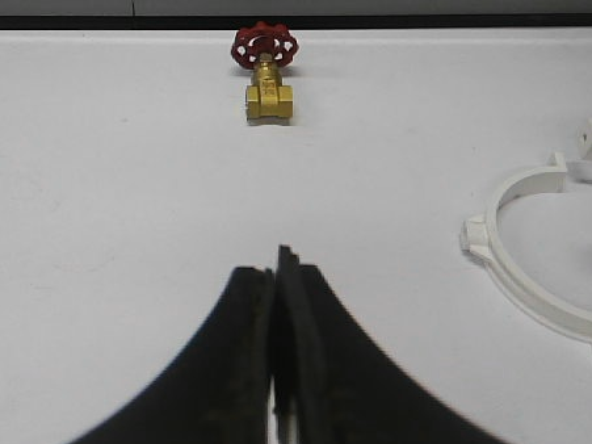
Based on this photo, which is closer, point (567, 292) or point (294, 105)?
point (567, 292)

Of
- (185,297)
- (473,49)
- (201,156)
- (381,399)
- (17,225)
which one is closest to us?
(381,399)

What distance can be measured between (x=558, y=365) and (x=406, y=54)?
0.937 feet

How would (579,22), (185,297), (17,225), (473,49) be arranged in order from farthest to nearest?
(579,22) > (473,49) > (17,225) > (185,297)

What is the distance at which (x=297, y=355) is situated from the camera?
0.294ft

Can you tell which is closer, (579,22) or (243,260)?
(243,260)

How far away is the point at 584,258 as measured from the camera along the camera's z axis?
0.413 meters

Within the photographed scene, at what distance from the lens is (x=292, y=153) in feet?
1.496

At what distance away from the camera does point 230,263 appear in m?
0.392

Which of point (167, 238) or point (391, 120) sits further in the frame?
point (391, 120)

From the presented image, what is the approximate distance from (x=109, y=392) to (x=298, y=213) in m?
0.158

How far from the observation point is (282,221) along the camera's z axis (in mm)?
415

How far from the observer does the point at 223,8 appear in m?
0.543

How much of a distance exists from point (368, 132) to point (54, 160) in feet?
0.735

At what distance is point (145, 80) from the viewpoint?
0.497 meters

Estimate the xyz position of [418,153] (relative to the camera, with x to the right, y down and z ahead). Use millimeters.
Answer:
(88, -50, 464)

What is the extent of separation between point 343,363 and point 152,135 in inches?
15.57

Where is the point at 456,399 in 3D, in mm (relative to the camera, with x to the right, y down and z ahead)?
(82, 91, 347)

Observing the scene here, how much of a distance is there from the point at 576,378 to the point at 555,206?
125 millimetres

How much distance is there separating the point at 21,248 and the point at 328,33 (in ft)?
1.032

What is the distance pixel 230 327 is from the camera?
0.322ft

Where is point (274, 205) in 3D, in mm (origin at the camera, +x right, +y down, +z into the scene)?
(-14, -11, 423)

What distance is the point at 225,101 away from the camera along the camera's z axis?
1.600 ft
